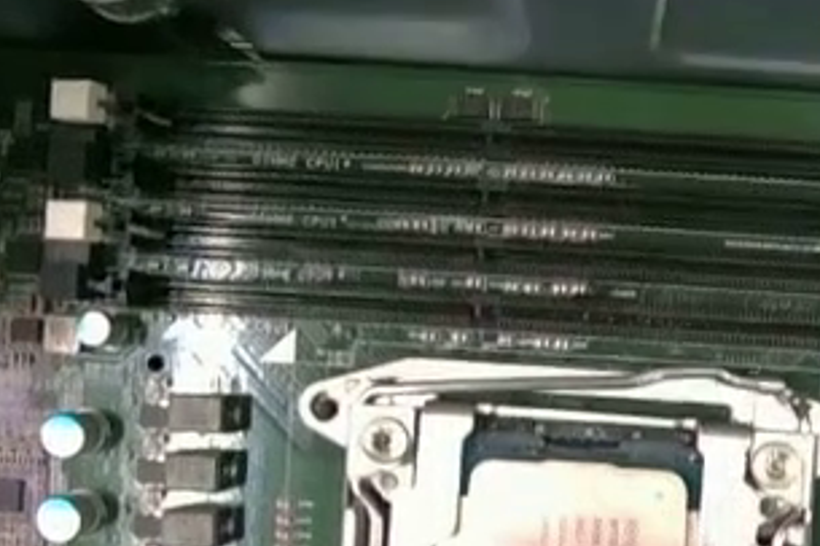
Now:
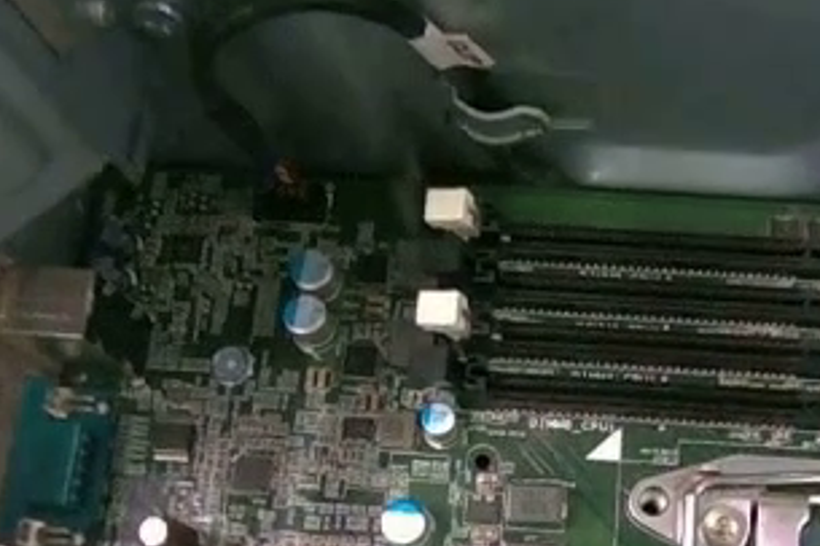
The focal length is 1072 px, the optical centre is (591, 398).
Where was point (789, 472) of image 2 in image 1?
[462, 378]
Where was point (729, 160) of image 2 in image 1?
[405, 27]
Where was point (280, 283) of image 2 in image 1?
out of view
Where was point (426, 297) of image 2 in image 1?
[51, 208]
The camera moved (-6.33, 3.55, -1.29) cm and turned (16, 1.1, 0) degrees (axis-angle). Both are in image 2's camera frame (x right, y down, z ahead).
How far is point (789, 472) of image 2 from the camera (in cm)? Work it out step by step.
In image 1: (462, 378)
Lens distortion: small
Corrected for the turn = (462, 378) rotated by (-16, -1.1, 0) degrees = (436, 684)
Shift in x = 436 - 789 = -353 px
Pixels from centre = 436 - 591 = -155 px
Depth = (focal length × move right - pixels from centre × move ahead) / shift = (1072 × (-6.33) - (-155) × (-1.29)) / (-353) = (-6785.76 - 199.95) / (-353) = -6985.71 / (-353) = 19.8 cm
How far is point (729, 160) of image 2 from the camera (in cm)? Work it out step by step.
In image 1: (405, 27)
Lens distortion: small
Corrected for the turn = (405, 27) rotated by (-16, -1.1, 0) degrees = (394, 339)
Shift in x = 394 - 729 = -335 px
Pixels from centre = 394 - 591 = -197 px
Depth = (focal length × move right - pixels from centre × move ahead) / shift = (1072 × (-6.33) - (-197) × (-1.29)) / (-335) = (-6785.76 - 254.13) / (-335) = -7039.89 / (-335) = 21.0 cm
